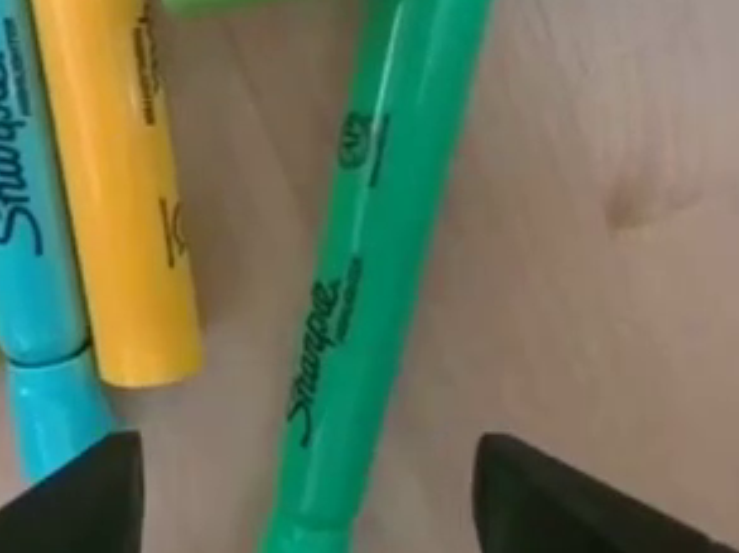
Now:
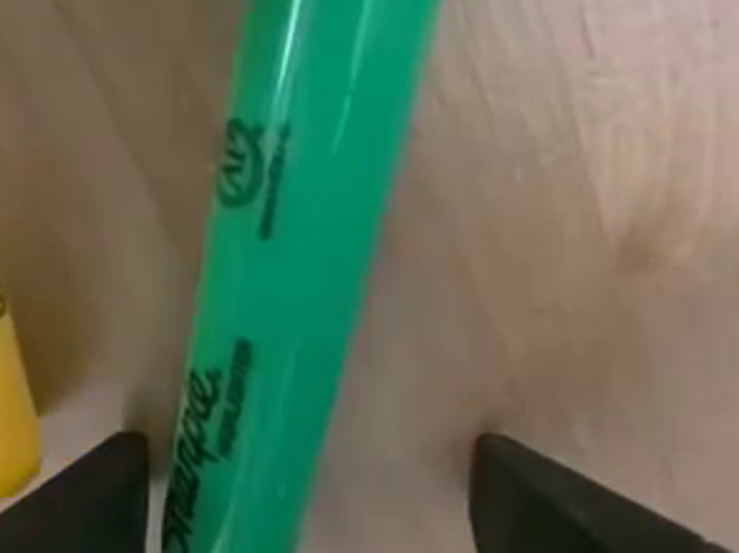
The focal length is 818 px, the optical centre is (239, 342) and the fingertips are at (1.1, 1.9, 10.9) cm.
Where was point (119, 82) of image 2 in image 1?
[266, 90]
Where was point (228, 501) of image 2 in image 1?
[340, 378]
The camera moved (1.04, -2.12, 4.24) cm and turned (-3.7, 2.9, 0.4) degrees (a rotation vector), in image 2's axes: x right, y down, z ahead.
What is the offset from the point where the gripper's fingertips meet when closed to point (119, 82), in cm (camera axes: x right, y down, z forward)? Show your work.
Match in image 1: (266, 90)
Lens distortion: small
Without the rotation = (266, 90) rotated by (3.7, -2.9, -0.4) degrees = (223, 31)
Disparity in x = 223 − 119 = 104 px
Pixels from centre = 223 − 239 = -16 px
Depth = (focal length × move right − pixels from centre × move ahead) ÷ disparity = (818 × 1.04 − (-16) × 4.24) ÷ 104 = (850.72 − (-67.84)) ÷ 104 = 918.56 ÷ 104 = 8.8 cm
Right of the camera = (x − centre x) × depth ÷ focal length = (119 − 239) × 8.8 ÷ 818 = -1.3 cm
Down from the camera = (y − centre y) × depth ÷ focal length = (82 − 342) × 8.8 ÷ 818 = -2.8 cm
Offset = (right, down, depth) − fingertips = (-1.3, -2.8, 8.8) − (1.1, 1.9, 10.9) = (-2.4, -4.7, -2.1) cm
Between the fingers? no
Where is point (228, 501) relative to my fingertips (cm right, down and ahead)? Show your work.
Match in image 1: (340, 378)
Lens distortion: small
Without the rotation = (340, 378) rotated by (3.7, -2.9, -0.4) degrees = (298, 325)
Disparity in y = 325 − 501 = -176 px
Pixels from centre = 325 − 342 = -17 px
Depth = (focal length × move down − pixels from centre × move ahead) ÷ disparity = (818 × (-2.12) − (-17) × 4.24) ÷ (-176) = (-1734.16 − (-72.08)) ÷ (-176) = -1662.08 ÷ (-176) = 9.4 cm
Right of the camera = (x − centre x) × depth ÷ focal length = (228 − 239) × 9.4 ÷ 818 = -0.1 cm
Down from the camera = (y − centre y) × depth ÷ focal length = (501 − 342) × 9.4 ÷ 818 = 1.8 cm
Offset = (right, down, depth) − fingertips = (-0.1, 1.8, 9.4) − (1.1, 1.9, 10.9) = (-1.2, -0.1, -1.5) cm
Between the fingers? yes
